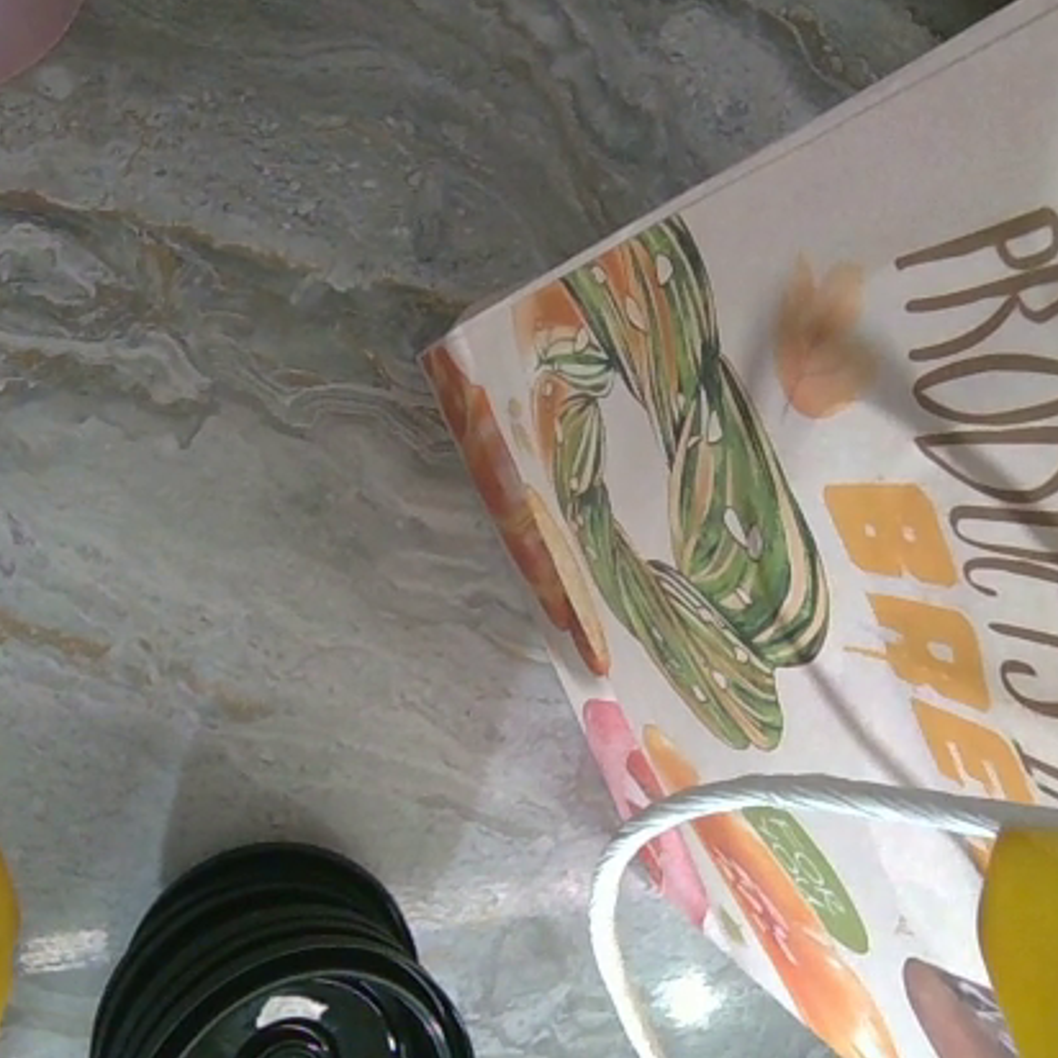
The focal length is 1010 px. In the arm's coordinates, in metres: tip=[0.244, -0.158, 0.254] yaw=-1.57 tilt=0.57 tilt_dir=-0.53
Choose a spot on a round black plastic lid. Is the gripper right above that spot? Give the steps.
Round black plastic lid: at (268, 1002)
Going straight down, the gripper lands at: (261, 651)
Offset right in the image: about -0.005 m
Offset up in the image: about -0.081 m
Image right, in the arm's axes = (cos(yaw), sin(yaw)) = (cos(-1.57), sin(-1.57)) = (0.001, -1.000)
Image up, in the arm's axes = (-sin(yaw), cos(yaw)) = (1.000, 0.001)
Move = offset right * image right + offset up * image up = -0.005 * (0.001, -1.000) + (-0.081) * (1.000, 0.001) = (-0.081, 0.005) m
Target = tip + move = (0.244, -0.158) + (-0.081, 0.005) = (0.163, -0.153) m
Length of the move = sqrt((-0.081)^2 + 0.005^2) = 0.081 m
Lined up (within 0.02 m)? 0.081 >= 0.02, so no
